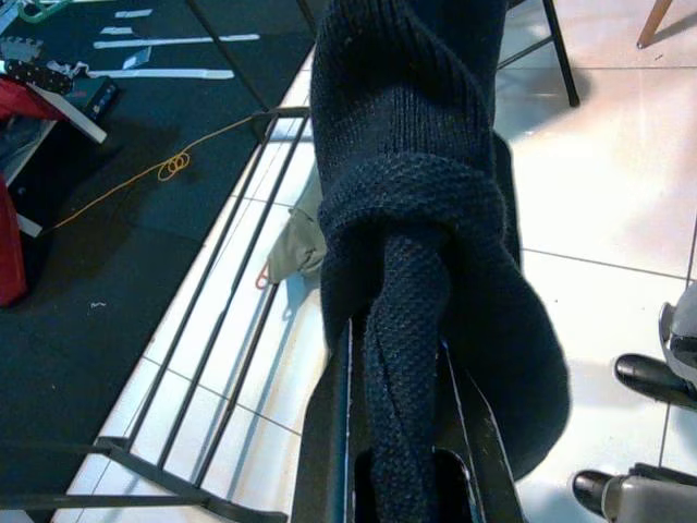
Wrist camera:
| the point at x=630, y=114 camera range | 106.5 cm |
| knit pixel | x=415, y=185 |
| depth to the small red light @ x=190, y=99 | not visible |
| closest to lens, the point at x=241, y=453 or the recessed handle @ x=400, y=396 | not in frame |
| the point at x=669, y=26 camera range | 114.9 cm |
